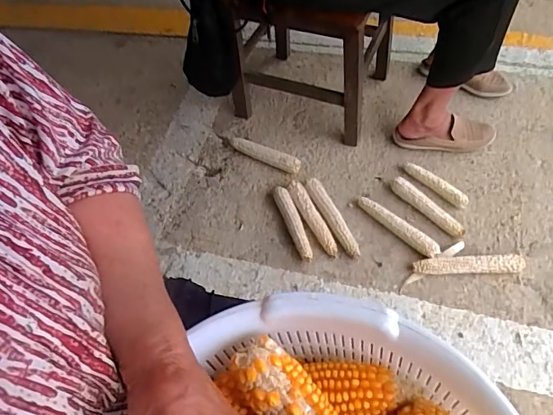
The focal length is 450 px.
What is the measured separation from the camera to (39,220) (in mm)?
265

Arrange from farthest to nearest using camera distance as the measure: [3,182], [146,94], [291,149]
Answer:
[146,94] > [291,149] > [3,182]

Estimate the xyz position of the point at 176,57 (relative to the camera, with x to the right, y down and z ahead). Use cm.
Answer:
(-28.6, -43.0, 130.3)

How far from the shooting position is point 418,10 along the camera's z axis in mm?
779

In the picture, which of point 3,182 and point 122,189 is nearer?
point 3,182

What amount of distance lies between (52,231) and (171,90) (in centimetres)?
103.7

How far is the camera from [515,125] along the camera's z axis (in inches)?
42.93

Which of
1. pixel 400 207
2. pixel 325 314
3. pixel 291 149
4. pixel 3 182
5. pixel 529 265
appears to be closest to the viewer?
pixel 3 182

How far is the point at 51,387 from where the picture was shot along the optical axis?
25.8 cm

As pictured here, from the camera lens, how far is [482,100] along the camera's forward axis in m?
1.117

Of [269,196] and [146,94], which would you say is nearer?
[269,196]

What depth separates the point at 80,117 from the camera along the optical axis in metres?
0.349

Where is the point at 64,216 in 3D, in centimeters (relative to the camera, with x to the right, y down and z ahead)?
(-13.4, 0.5, 28.7)

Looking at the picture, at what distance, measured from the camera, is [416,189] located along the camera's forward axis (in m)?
0.954

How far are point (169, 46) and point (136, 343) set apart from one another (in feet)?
4.002

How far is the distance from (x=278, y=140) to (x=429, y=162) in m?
0.352

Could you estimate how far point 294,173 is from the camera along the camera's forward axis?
3.341 feet

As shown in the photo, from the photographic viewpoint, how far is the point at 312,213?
946 millimetres

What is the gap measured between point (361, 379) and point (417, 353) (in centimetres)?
4.9

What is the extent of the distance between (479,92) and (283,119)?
0.488 m

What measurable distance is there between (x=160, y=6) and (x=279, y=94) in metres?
0.580

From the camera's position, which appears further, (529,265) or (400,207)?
(400,207)

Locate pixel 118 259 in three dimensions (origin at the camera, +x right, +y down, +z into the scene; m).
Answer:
(-0.106, 0.035, 0.304)
